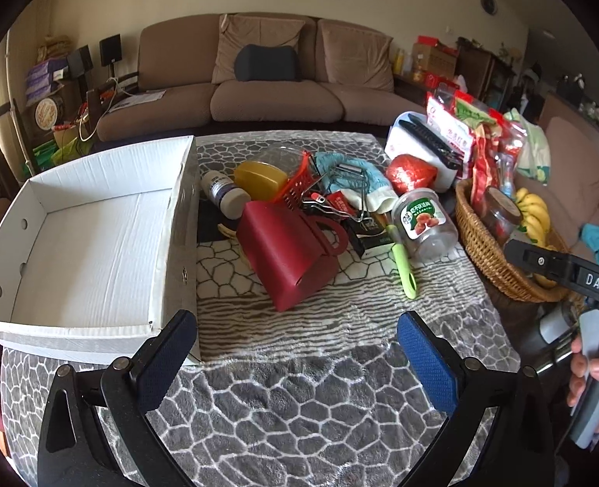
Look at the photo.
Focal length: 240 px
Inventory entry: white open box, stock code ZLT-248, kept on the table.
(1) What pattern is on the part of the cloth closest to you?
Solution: Pale, irregular stone-like cells on grey
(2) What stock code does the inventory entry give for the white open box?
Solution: ZLT-248
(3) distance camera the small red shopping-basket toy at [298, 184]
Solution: 35.9 cm.
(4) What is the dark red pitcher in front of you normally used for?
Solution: Holding and pouring drinks
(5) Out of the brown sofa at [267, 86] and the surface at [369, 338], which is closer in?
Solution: The surface at [369, 338].
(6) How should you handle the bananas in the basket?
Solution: Gently, to avoid bruising them
